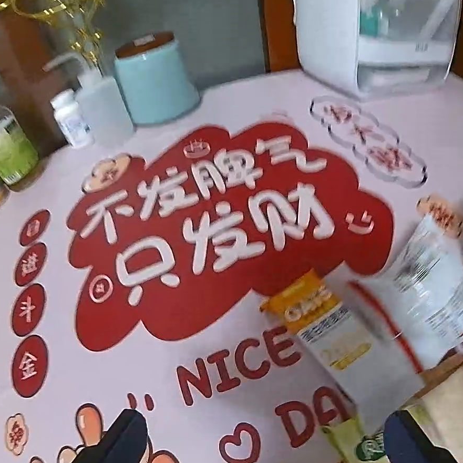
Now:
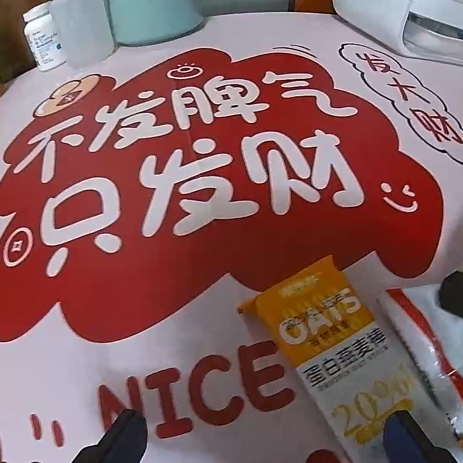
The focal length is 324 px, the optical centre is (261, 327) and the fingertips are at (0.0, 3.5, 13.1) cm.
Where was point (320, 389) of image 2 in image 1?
[316, 348]
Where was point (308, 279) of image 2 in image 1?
[299, 284]
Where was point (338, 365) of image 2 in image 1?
[324, 331]
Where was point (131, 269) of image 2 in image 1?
[189, 295]
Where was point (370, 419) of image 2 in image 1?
[350, 362]
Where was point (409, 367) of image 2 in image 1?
[368, 329]
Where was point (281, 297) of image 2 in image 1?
[283, 296]
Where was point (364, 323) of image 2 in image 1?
[335, 304]
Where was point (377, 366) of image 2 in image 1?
[347, 329]
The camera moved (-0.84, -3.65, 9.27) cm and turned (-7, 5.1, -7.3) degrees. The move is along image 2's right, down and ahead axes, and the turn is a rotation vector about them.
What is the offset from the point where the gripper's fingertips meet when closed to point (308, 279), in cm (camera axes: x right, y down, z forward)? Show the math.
In image 1: (299, 284)
Lens distortion: small
Corrected for the turn = (299, 284) rotated by (7, -5.1, 7.3) degrees = (278, 247)
Parallax in y = 247 - 279 = -32 px
Pixels from centre = 247 - 327 = -80 px
Depth = (focal length · move down - pixels from centre · move ahead) / parallax = (324 · (-3.65) - (-80) · 9.27) / (-32) = (-1182.6 - (-741.6)) / (-32) = -441 / (-32) = 13.8 cm
Right of the camera = (x - centre x) · depth / focal length = (308 - 261) · 13.8 / 324 = 2.0 cm
Down from the camera = (y - centre y) · depth / focal length = (279 - 327) · 13.8 / 324 = -2.0 cm
Offset = (right, down, depth) - fingertips = (2.0, -2.0, 13.8) - (0.0, 3.5, 13.1) = (2.0, -5.5, 0.7) cm
If I closed now, would that point be between the fingertips? no
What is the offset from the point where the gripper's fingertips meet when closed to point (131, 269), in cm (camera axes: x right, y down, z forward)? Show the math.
In image 1: (189, 295)
Lens distortion: too large to triangulate
Estimated depth ≈ 15.9 cm
Right of the camera ≈ -6.9 cm
Down from the camera ≈ -3.0 cm
Offset = (right, down, depth) - fingertips = (-6.9, -3.0, 15.9) - (0.0, 3.5, 13.1) = (-6.9, -6.5, 2.8) cm
If I closed now, would that point be between the fingertips? no
